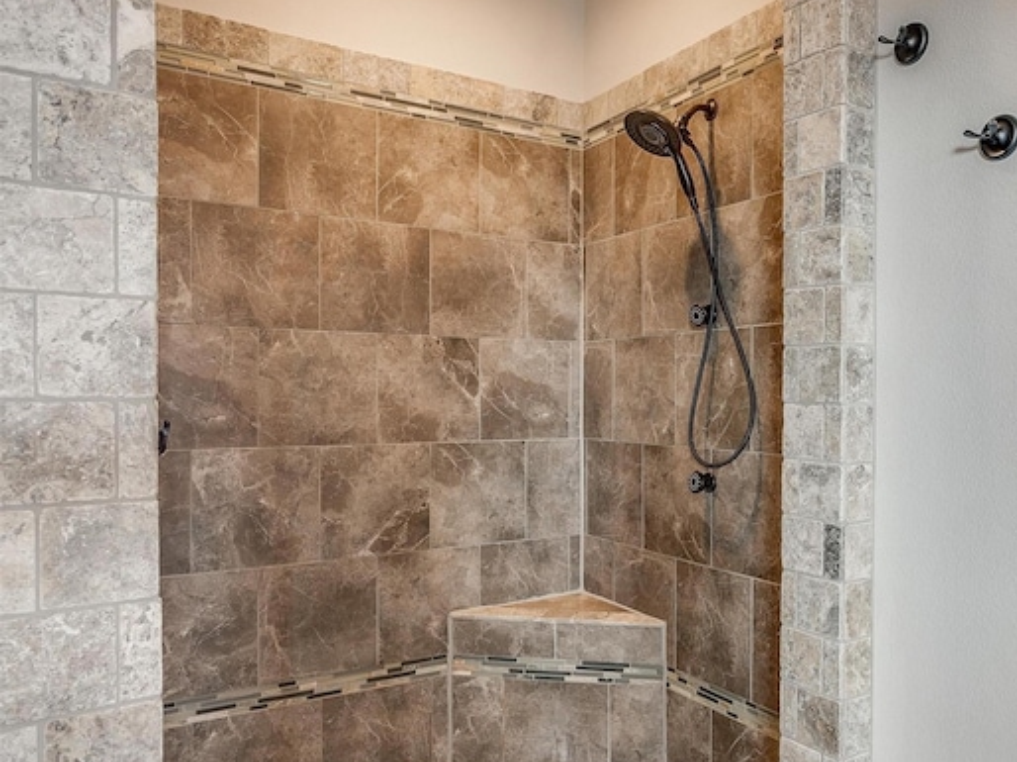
farther from viewpoint the flexible shower hose near (x=709, y=325) vs the spot at (x=30, y=218): flexible shower hose near (x=709, y=325)
the shower head near (x=661, y=145) distance from viewpoint (feet): 7.1
spatial distance the spot at (x=675, y=30) to the flexible shower hose near (x=709, y=325) (feet): 2.4
range to the spot at (x=675, y=30) (feet): 7.9
